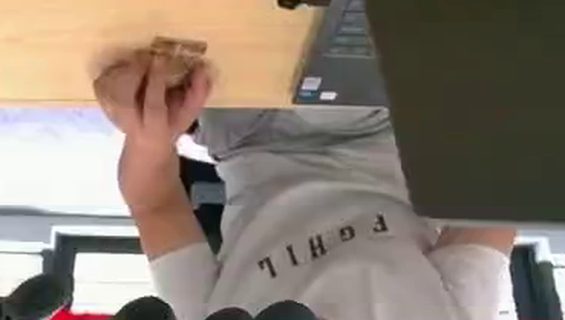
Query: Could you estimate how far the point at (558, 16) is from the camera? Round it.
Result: 48 centimetres
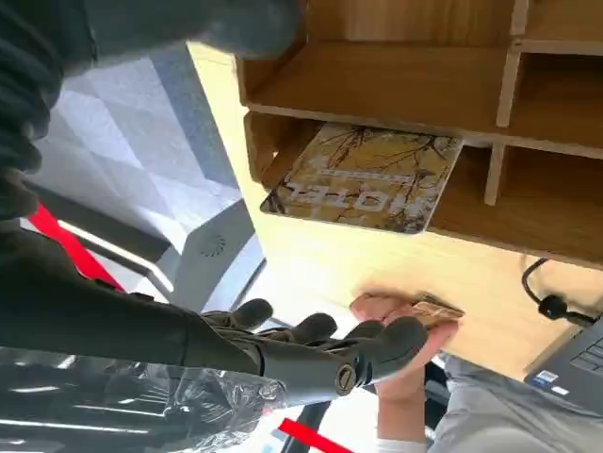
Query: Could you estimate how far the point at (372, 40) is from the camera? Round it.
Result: 19 centimetres
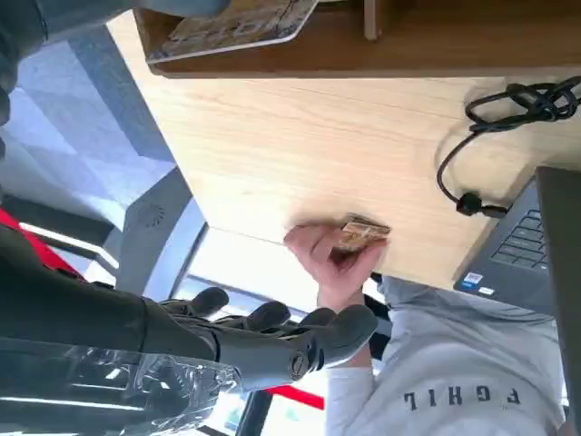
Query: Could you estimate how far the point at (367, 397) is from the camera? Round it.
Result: 77 centimetres
